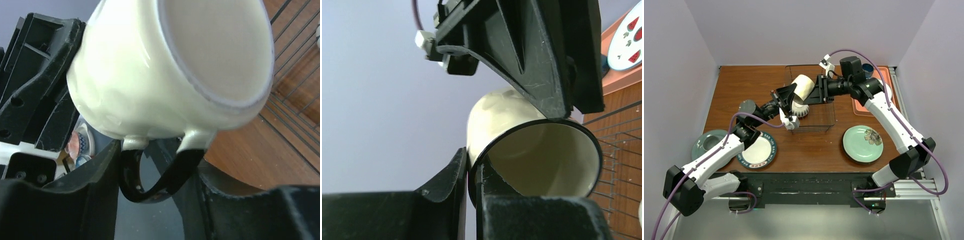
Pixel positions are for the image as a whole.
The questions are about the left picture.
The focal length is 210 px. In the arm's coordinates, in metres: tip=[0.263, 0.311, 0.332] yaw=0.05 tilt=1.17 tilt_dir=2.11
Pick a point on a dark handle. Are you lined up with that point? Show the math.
Dark handle: at (149, 196)
Spot straight below the gripper: (291, 133)
Offset right in the picture ≈ 0.035 m (measured in the arm's xy plane; from this camera angle, the point appears left of the landing spot)
Offset up in the picture ≈ -0.025 m
Picture right, in the arm's axes = (cos(yaw), sin(yaw)) = (cos(0.05), sin(0.05)) = (0.999, 0.050)
Picture up, in the arm's axes = (-sin(yaw), cos(yaw)) = (-0.050, 0.999)
Move = offset right × picture right + offset up × picture up = 0.035 × (0.999, 0.050) + (-0.025) × (-0.050, 0.999) = (0.036, -0.023) m
Target = tip + move = (0.263, 0.311) + (0.036, -0.023) = (0.299, 0.288) m
Length of the move = √(0.036² + (-0.023)²) = 0.043 m
Lined up (within 0.02 m)? 0.043 ≥ 0.02, so no
